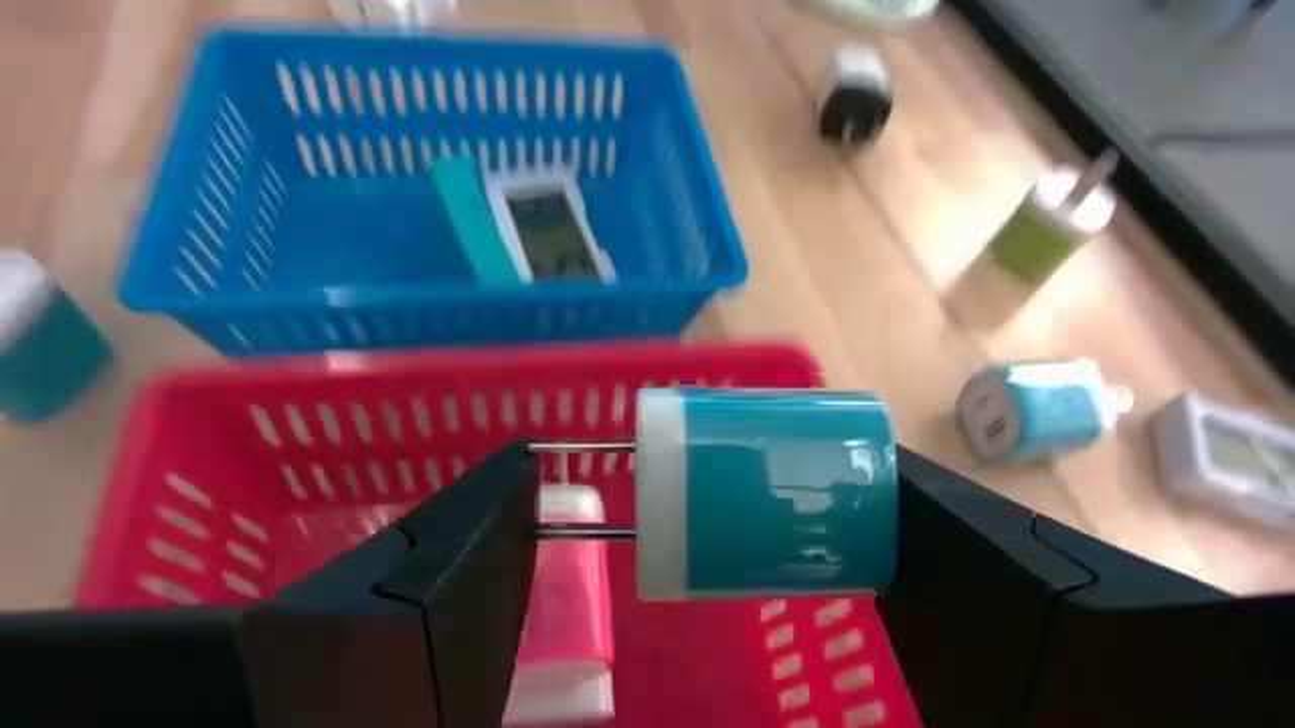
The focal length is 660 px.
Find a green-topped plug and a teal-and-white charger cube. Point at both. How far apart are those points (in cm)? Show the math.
Green-topped plug: pixel (1053, 219), depth ≈ 26.0 cm
Teal-and-white charger cube: pixel (765, 492), depth ≈ 8.4 cm
Difference across the image ≈ 16.3 cm
Depth difference = 26.0 - 8.4 = 17.6 cm
Total distance = sqrt(difference across the image^2 + depth difference^2) = sqrt(16.3^2 + 17.6^2) = 24.0 cm
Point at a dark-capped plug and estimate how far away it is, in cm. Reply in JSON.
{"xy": [856, 92], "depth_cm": 29.3}
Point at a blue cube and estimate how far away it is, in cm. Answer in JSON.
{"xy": [1030, 411], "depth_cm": 20.8}
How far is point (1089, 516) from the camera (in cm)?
22.3
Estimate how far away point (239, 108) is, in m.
0.213
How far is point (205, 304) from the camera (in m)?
0.150
